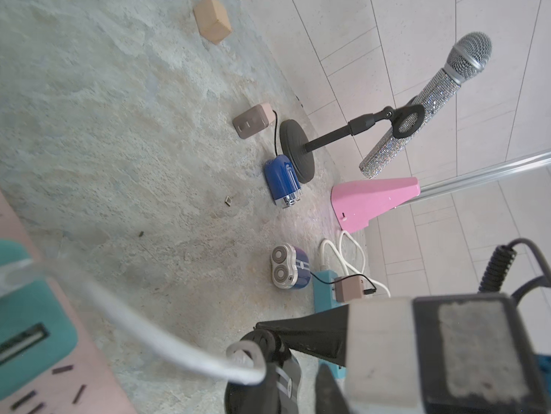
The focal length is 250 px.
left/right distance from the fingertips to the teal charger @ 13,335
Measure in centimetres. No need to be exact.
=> Left 9 cm
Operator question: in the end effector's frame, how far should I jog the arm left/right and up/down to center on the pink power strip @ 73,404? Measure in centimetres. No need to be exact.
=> Left 11 cm, down 4 cm
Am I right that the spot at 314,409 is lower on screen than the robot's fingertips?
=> Yes
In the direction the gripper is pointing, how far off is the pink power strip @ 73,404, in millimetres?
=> 13 mm
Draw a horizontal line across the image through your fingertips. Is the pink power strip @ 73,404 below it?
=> Yes
